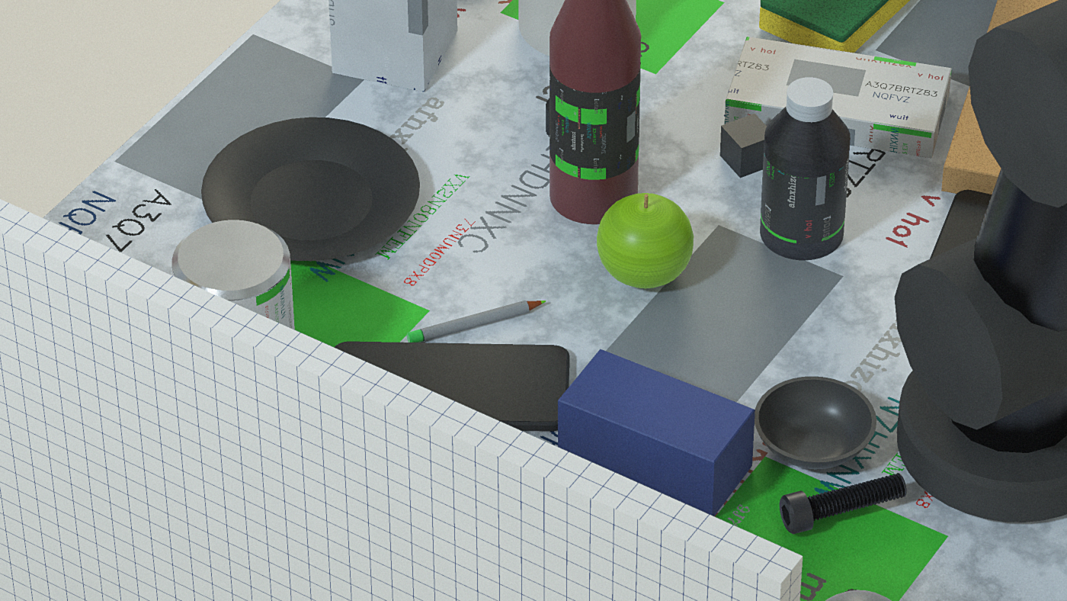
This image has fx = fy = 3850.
Depth estimate for the bowl at x=815, y=422, please. A rough figure will do.

2.4 m.

Determine the distance from the bolt at x=837, y=501 to the plate at x=315, y=185. A rough figure will do.

0.5 m.

check: width of the bowl at x=815, y=422 < 0.1 m? (yes/no)

Yes.

